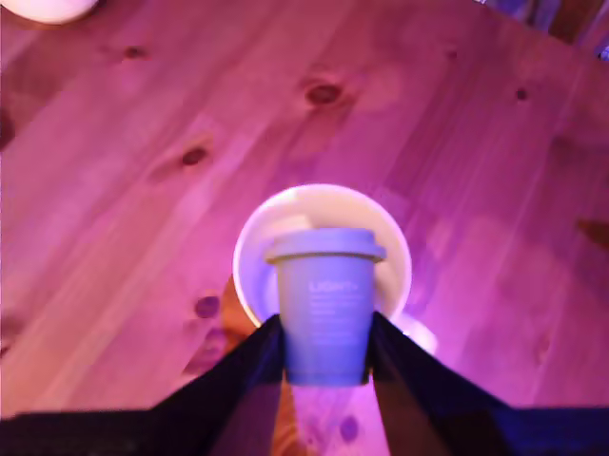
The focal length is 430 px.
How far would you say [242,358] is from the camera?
8.7 centimetres

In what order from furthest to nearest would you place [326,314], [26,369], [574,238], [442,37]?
[442,37] > [574,238] > [26,369] > [326,314]

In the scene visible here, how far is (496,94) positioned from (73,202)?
1.068ft

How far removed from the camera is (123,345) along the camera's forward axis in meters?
0.260

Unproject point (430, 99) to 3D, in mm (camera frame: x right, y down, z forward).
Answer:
(100, -102, 342)

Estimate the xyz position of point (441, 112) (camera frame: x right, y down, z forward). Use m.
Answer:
(0.107, -0.090, 0.338)

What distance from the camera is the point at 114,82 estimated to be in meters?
0.328

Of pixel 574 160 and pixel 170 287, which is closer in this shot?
pixel 170 287

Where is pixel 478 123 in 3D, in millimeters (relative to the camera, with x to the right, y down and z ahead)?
(135, -81, 336)

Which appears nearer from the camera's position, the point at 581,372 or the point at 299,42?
the point at 581,372

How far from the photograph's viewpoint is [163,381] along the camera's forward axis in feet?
0.833

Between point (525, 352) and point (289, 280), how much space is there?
0.228 m

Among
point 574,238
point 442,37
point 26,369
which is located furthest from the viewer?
point 442,37

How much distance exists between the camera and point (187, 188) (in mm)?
300

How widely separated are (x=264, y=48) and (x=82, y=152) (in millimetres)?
160

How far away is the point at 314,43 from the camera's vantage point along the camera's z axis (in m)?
0.355

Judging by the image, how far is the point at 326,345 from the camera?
0.104 meters

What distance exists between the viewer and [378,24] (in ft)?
1.203

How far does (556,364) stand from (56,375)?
0.301 meters

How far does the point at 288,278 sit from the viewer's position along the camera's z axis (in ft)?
0.355

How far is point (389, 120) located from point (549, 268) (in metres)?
0.154

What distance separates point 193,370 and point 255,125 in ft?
0.577
